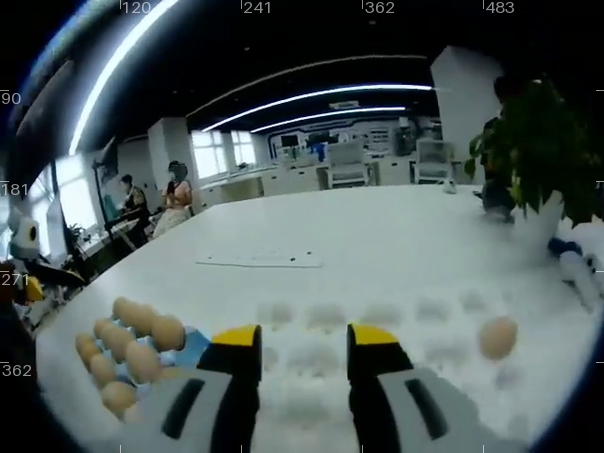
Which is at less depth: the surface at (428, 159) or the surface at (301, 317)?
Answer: surface at (301, 317)
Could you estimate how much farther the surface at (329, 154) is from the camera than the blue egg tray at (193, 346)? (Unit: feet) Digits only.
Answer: 6.9
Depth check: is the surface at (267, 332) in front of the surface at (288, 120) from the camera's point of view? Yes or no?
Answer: Yes.
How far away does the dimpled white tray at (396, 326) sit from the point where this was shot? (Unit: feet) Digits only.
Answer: 0.6
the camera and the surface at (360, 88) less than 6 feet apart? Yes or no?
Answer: No.
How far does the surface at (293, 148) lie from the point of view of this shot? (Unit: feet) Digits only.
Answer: 17.9
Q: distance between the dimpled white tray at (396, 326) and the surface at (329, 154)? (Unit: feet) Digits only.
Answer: 7.7
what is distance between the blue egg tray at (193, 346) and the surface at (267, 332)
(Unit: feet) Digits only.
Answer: 0.3
